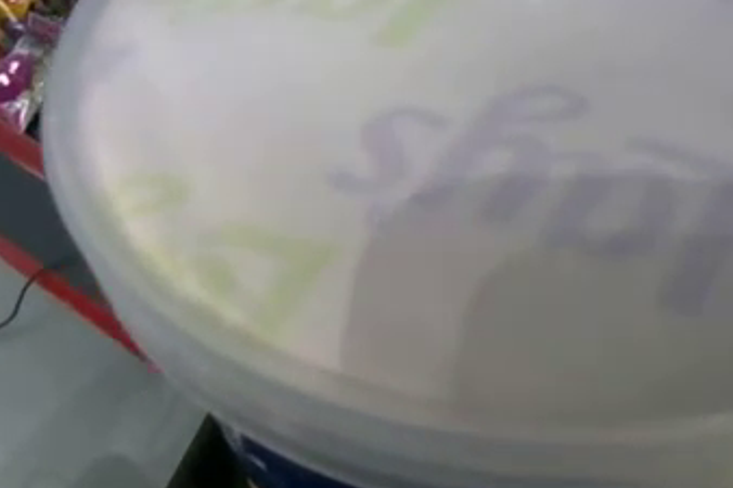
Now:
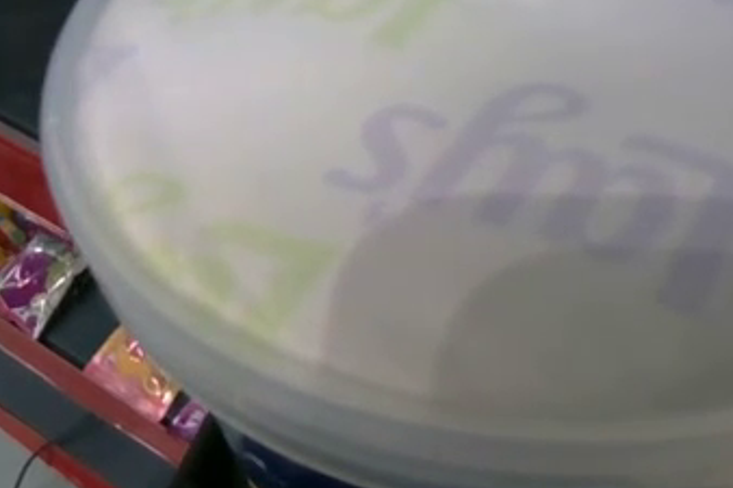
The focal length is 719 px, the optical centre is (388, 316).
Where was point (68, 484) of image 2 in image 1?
[62, 310]
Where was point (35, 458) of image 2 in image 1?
[31, 284]
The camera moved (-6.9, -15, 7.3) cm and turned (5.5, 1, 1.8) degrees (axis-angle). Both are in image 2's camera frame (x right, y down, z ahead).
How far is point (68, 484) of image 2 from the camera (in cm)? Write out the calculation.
Match in image 1: (62, 310)
Lens distortion: small
With the camera's turn undone = (62, 310) rotated by (-5.5, -1, -1.8) degrees = (46, 390)
Shift in y = 390 - 484 = -94 px
Pixels from centre = 390 - 316 = 74 px
Depth = (focal length * move down - pixels from centre * move ahead) / shift = (719 * (-15) - 74 * 7.3) / (-94) = (-10785 - 540.2) / (-94) = -11325.2 / (-94) = 120.5 cm
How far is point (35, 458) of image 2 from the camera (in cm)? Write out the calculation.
Match in image 1: (31, 284)
Lens distortion: small
With the camera's turn undone = (31, 284) rotated by (-5.5, -1, -1.8) degrees = (15, 365)
Shift in y = 365 - 458 = -93 px
Pixels from centre = 365 - 316 = 49 px
Depth = (focal length * move down - pixels from centre * move ahead) / shift = (719 * (-15) - 49 * 7.3) / (-93) = (-10785 - 357.7) / (-93) = -11142.7 / (-93) = 119.8 cm
